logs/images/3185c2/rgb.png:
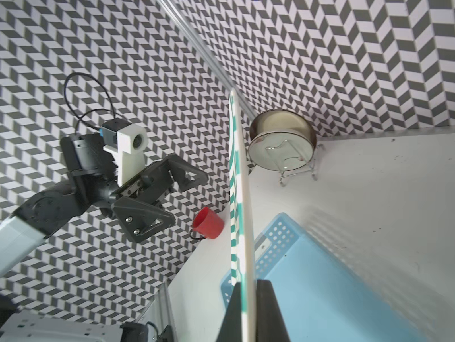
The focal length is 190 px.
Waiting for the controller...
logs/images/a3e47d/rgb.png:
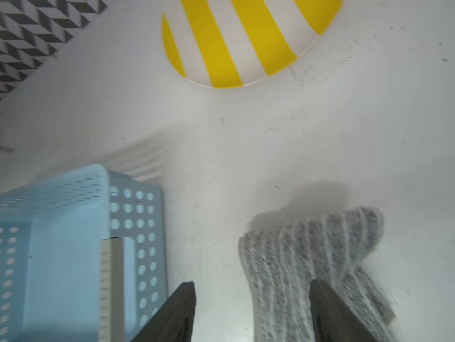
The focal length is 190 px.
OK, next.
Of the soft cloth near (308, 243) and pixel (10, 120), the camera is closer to the soft cloth near (308, 243).
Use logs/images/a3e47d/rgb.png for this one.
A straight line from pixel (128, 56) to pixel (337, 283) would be 401 mm long.
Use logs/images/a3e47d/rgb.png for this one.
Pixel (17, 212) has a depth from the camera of 279 mm.
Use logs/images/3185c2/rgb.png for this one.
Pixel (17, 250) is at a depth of 307 mm.
